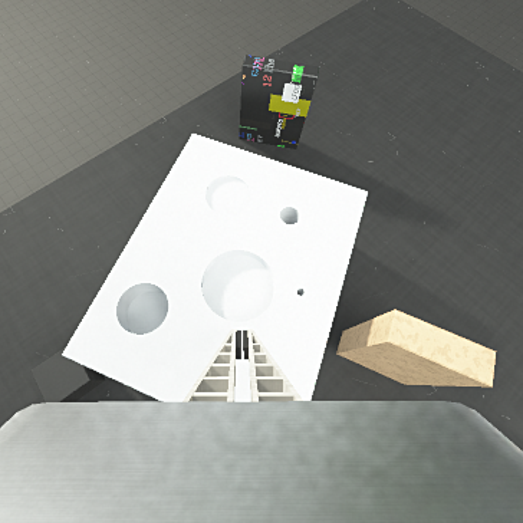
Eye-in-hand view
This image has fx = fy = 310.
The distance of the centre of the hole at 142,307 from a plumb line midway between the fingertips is 6.2 centimeters.
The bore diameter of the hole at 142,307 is 3.2 centimeters.
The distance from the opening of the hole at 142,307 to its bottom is 2.1 centimeters.
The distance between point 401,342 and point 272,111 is 22.6 centimeters.
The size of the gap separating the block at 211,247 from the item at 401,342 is 2.8 centimeters.
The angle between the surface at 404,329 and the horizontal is 0 degrees.
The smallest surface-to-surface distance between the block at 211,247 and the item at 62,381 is 0.7 centimeters.
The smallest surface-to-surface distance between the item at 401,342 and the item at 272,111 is 19.1 centimeters.
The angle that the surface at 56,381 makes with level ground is 0 degrees.
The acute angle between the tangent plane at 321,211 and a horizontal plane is 0 degrees.
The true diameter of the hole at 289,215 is 1.4 centimeters.
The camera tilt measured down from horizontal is 69 degrees.
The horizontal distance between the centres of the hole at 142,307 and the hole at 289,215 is 11.5 centimeters.
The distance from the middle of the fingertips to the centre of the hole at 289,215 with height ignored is 9.2 centimeters.
